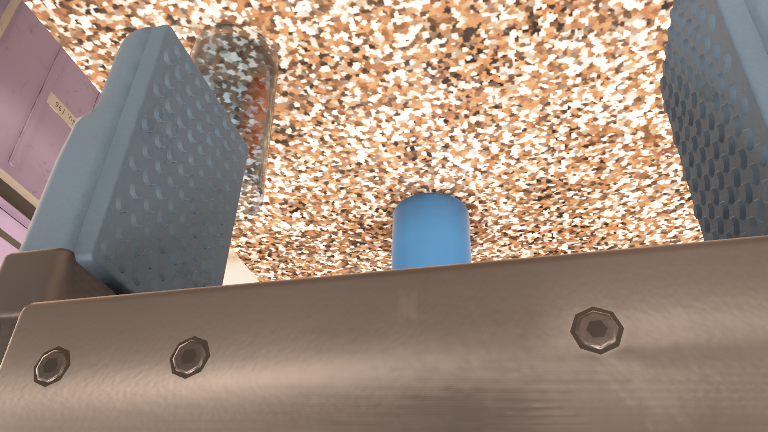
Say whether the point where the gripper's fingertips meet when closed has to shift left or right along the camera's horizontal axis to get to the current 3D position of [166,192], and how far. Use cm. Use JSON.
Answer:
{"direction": "left", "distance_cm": 4.7}

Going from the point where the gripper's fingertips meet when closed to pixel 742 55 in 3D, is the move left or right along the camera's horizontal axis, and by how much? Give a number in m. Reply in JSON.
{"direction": "right", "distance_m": 0.039}

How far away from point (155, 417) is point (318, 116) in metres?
0.450

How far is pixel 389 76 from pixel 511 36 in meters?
0.091

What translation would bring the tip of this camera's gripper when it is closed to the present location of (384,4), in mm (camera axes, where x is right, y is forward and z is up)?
(-8, 289, 106)

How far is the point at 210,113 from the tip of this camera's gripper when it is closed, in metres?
0.046

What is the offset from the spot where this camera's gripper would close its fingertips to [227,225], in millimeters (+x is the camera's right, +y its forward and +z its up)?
(-41, 9, -34)

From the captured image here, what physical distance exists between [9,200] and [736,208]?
776mm

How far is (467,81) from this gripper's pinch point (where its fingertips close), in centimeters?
35.3

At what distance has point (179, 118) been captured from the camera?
0.121 metres

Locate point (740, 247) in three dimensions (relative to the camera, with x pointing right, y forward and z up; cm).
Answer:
(3.5, 6.3, -0.3)

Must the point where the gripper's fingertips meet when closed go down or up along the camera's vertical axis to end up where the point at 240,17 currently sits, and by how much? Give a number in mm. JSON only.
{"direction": "up", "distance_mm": 101}

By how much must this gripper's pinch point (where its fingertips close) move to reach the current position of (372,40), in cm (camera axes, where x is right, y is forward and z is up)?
(-1.6, 31.4, 8.9)

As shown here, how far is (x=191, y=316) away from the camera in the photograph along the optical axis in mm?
74

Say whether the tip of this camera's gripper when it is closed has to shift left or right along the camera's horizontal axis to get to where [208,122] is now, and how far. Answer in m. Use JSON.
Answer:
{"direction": "left", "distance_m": 0.044}

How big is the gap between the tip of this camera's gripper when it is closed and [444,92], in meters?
0.360

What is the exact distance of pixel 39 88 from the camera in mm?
804

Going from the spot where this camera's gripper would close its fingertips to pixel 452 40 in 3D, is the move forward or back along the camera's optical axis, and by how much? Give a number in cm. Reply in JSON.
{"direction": "forward", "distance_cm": 31.1}

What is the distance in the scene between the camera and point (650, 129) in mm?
506

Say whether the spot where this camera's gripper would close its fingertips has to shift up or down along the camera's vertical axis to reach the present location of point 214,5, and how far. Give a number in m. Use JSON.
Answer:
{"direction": "up", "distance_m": 0.107}
